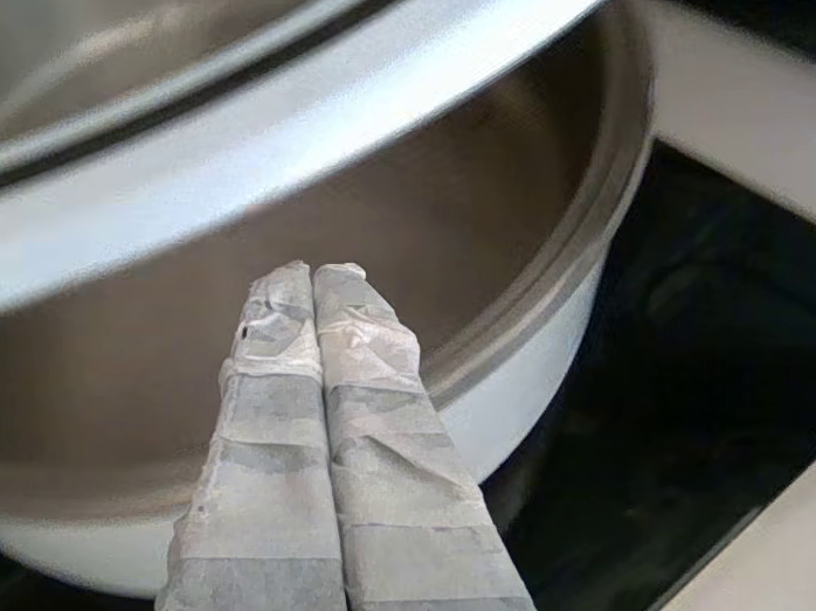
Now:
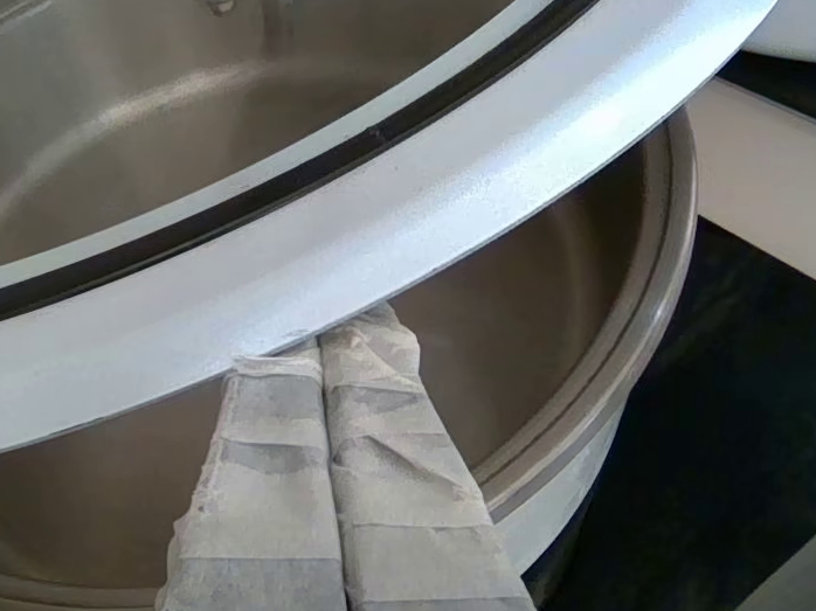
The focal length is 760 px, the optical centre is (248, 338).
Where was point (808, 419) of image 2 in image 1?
[761, 331]
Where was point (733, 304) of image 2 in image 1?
[693, 224]
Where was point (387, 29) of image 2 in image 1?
out of view
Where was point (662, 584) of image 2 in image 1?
[619, 486]
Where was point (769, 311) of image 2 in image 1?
[727, 230]
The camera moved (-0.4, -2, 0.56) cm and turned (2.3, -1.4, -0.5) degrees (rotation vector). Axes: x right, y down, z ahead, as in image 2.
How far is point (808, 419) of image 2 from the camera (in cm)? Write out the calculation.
In image 1: (761, 331)
Lens distortion: small
Without the rotation = (761, 331) rotated by (-2.3, 1.4, 0.5) degrees = (789, 366)
Disparity in y = 366 − 419 = -53 px
Pixels from centre = 366 − 338 = 28 px
Depth = (focal length × move down − pixels from centre × move ahead) / disparity = (760 × (-2) − 28 × 0.56) / (-53) = (-1520 − 15.68) / (-53) = -1535.68 / (-53) = 29.0 cm
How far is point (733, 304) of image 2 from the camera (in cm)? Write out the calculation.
In image 1: (693, 224)
Lens distortion: small
Without the rotation = (693, 224) rotated by (-2.3, 1.4, 0.5) degrees = (717, 258)
Disparity in y = 258 − 304 = -46 px
Pixels from centre = 258 − 338 = -80 px
Depth = (focal length × move down − pixels from centre × move ahead) / disparity = (760 × (-2) − (-80) × 0.56) / (-46) = (-1520 − (-44.8)) / (-46) = -1475.2 / (-46) = 32.1 cm
